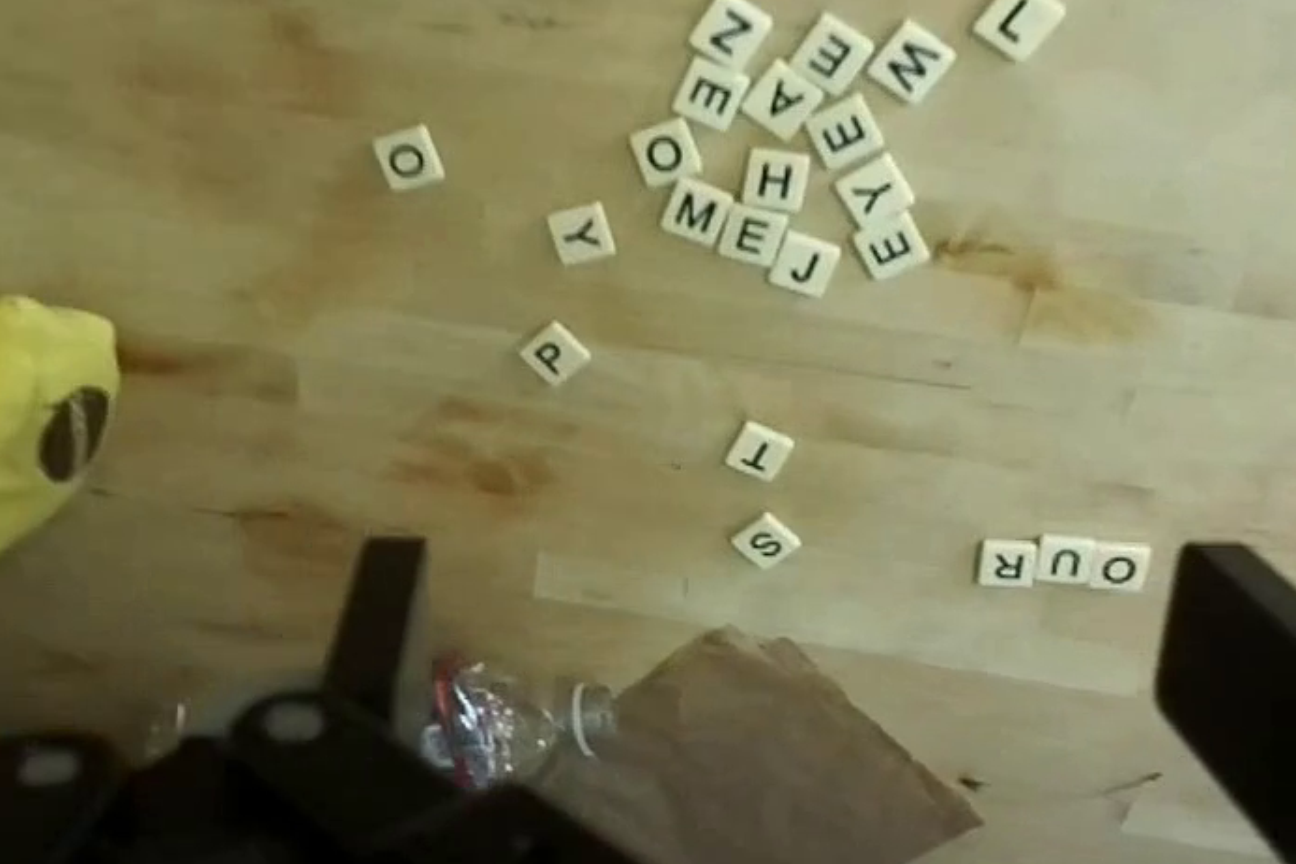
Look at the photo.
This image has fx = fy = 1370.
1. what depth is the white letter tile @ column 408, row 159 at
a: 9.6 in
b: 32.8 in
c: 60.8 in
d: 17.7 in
d
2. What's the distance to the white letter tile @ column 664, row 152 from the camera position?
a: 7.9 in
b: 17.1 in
b
